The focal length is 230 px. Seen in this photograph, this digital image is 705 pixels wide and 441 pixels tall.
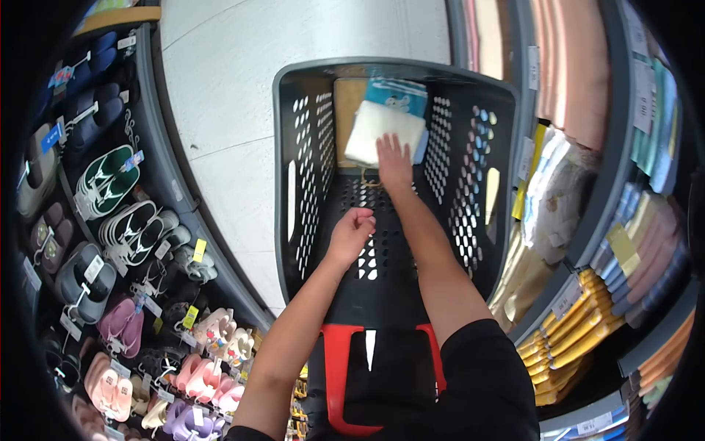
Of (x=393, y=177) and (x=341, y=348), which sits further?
(x=393, y=177)

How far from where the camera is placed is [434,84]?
1.885 ft

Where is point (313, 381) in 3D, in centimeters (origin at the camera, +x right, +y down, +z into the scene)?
(-12.4, 39.8, 47.0)

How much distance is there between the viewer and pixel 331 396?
1.024 feet

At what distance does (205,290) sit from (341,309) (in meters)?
1.162

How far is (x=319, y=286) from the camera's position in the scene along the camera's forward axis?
0.351 metres

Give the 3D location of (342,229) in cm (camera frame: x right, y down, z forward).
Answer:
(-3.4, 0.7, 40.3)

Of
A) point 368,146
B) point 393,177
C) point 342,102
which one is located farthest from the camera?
point 342,102

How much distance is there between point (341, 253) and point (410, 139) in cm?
39.3

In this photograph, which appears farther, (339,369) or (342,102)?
(342,102)

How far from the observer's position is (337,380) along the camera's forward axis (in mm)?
334

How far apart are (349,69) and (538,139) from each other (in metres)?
0.530

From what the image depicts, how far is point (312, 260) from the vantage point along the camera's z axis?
19.38 inches

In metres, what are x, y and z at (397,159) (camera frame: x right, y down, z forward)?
(0.094, -0.173, 0.573)

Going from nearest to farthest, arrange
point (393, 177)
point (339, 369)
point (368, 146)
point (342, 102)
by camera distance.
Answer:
point (339, 369)
point (393, 177)
point (368, 146)
point (342, 102)

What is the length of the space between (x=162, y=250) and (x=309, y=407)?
3.307 feet

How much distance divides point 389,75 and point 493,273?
1.893 feet

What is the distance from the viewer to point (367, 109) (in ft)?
1.813

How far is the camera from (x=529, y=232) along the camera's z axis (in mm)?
439

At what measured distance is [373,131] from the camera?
1.920 feet

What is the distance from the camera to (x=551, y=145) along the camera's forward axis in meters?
0.295

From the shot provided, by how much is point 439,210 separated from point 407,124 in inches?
10.23
